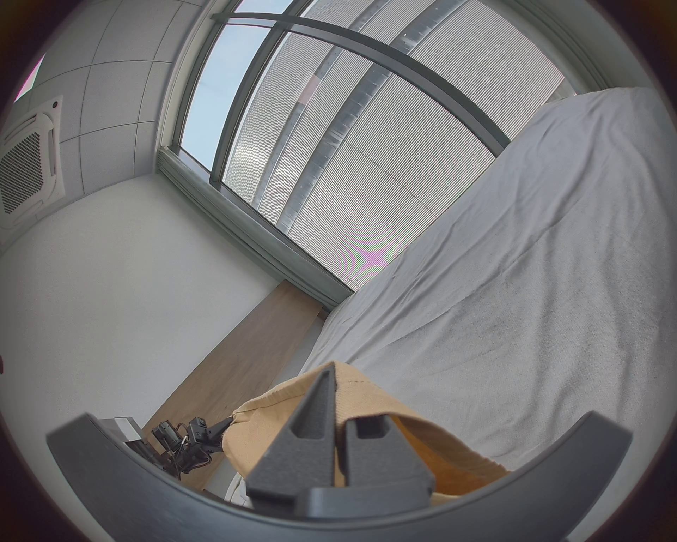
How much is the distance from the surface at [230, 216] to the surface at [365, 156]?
1122 millimeters.
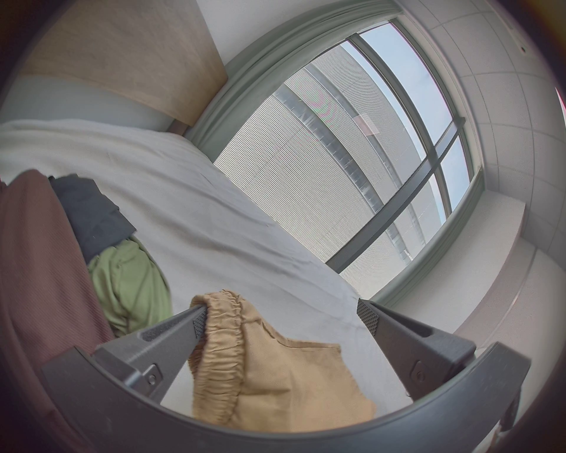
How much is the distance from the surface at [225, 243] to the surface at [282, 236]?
519 millimeters.
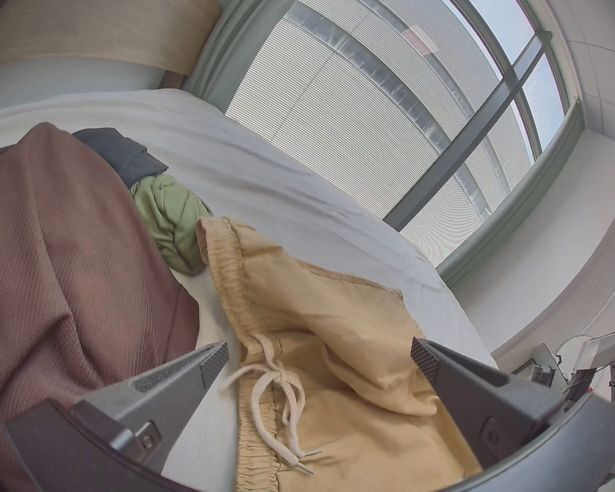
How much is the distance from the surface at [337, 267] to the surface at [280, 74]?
1087 millimeters.
